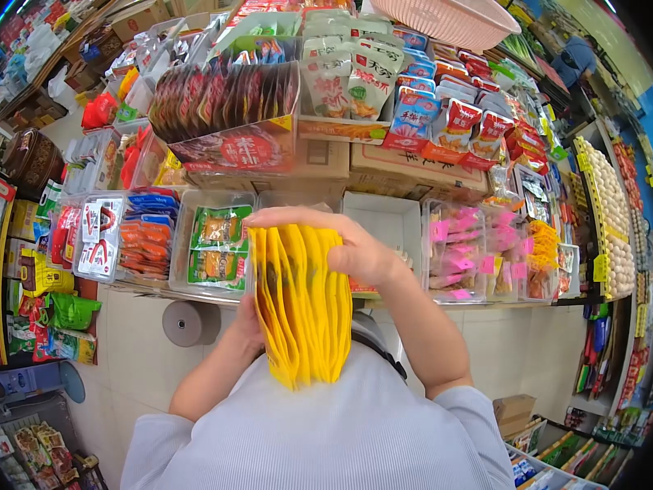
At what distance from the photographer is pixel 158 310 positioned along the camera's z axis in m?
1.028

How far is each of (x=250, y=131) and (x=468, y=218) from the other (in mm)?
435

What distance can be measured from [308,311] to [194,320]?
1066 mm

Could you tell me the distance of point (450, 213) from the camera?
0.468 metres

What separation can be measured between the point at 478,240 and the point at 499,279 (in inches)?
5.69

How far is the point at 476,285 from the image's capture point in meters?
0.477

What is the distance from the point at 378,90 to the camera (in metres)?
0.280

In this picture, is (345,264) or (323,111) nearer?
(345,264)

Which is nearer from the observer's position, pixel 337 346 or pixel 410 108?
pixel 337 346

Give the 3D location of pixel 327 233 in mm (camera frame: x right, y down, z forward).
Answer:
(1, -10, 216)

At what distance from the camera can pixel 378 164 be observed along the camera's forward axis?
15.58 inches

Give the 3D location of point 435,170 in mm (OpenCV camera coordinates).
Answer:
(194, -131, 403)

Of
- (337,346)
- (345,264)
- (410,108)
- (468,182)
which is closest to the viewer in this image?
(345,264)

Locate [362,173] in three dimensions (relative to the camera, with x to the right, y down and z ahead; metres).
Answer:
(0.062, -0.121, 0.412)

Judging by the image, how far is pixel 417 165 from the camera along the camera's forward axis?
1.323 feet

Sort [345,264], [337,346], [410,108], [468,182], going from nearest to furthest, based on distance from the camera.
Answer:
[345,264], [337,346], [410,108], [468,182]

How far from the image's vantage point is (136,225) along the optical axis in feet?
1.248

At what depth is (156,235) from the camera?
0.386 metres

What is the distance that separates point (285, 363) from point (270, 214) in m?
0.150

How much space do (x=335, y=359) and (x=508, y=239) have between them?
512 millimetres

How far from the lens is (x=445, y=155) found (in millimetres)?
379

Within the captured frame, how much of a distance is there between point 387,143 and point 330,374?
1.173 feet
